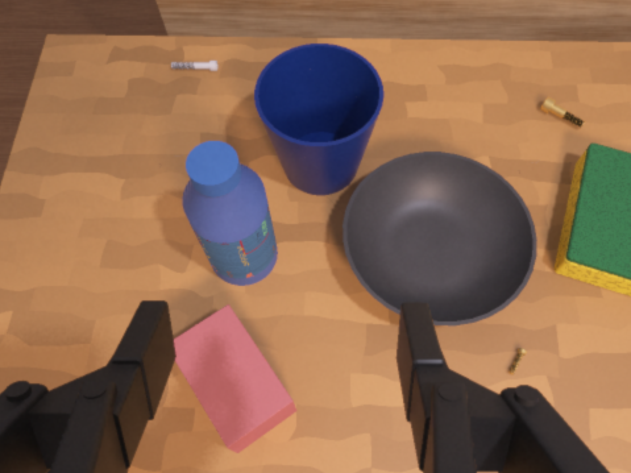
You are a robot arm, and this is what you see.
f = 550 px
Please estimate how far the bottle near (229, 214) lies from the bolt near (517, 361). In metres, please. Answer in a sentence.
The 3D distance between the bottle near (229, 214) and the bolt near (517, 361) comes to 0.226 meters.
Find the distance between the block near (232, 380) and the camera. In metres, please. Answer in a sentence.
From where the picture was taken, the block near (232, 380) is about 0.349 meters away.
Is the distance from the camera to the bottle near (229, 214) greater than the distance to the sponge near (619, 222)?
no
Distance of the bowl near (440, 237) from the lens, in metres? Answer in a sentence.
The camera is separated from the bowl near (440, 237) by 0.432 meters.
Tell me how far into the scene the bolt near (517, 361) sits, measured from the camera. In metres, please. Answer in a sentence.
Looking through the camera, the bolt near (517, 361) is about 0.389 meters away.
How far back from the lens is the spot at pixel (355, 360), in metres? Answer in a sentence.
From the lens, the spot at pixel (355, 360) is about 0.396 meters away.
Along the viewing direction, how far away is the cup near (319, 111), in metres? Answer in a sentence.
The cup near (319, 111) appears at a camera distance of 0.459 meters.
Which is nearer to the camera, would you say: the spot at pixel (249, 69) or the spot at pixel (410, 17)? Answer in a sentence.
Of the spot at pixel (249, 69) and the spot at pixel (410, 17), the camera is closer to the spot at pixel (249, 69).
